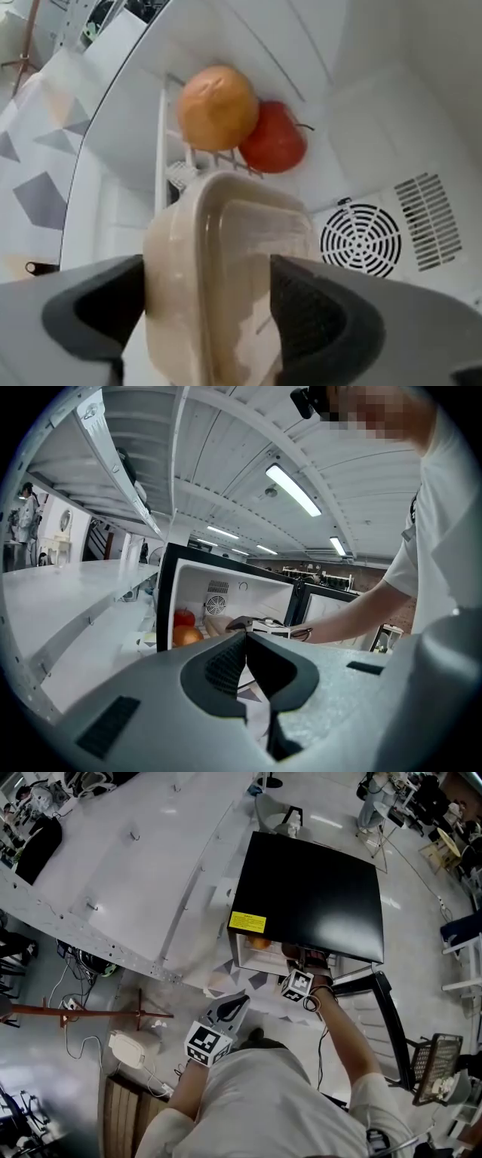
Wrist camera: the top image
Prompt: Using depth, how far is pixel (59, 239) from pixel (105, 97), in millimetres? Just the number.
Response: 206

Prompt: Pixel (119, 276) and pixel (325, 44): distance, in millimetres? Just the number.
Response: 237

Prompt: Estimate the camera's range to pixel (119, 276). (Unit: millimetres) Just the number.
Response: 63

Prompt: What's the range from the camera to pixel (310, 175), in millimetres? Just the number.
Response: 223

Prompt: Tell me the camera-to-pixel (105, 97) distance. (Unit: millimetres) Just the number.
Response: 159

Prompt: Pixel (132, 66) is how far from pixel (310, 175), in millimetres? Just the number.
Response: 227

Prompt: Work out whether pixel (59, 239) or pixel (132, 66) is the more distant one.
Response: pixel (59, 239)

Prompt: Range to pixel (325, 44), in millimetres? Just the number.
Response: 149

